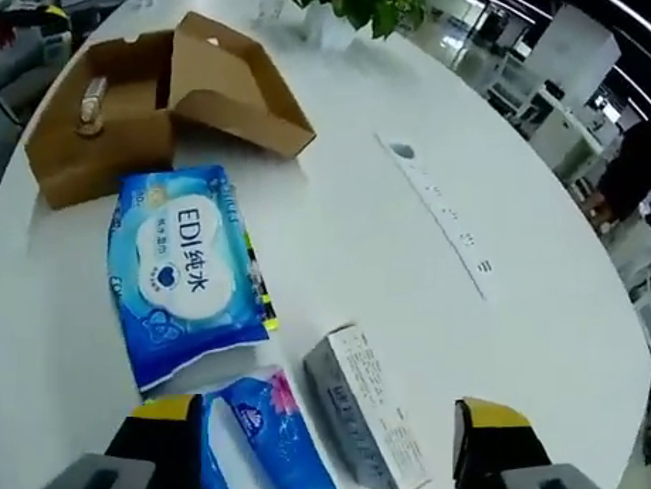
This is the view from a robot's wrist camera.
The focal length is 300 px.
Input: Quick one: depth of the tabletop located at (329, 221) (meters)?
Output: Relative to the camera, the tabletop located at (329, 221) sits at a depth of 0.315 meters.
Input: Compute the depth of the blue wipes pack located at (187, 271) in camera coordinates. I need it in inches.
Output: The depth of the blue wipes pack located at (187, 271) is 8.1 inches.
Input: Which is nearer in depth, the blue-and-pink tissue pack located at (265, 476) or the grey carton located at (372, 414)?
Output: Checking the blue-and-pink tissue pack located at (265, 476) against the grey carton located at (372, 414), the one with less depth is the blue-and-pink tissue pack.
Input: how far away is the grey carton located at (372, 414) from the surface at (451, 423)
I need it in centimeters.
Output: Straight-line distance, the surface at (451, 423) to the grey carton located at (372, 414): 12.7 centimeters.
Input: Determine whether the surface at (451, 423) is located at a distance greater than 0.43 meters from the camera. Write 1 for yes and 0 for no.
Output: 0
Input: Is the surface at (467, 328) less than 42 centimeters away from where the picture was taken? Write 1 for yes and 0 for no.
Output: 1
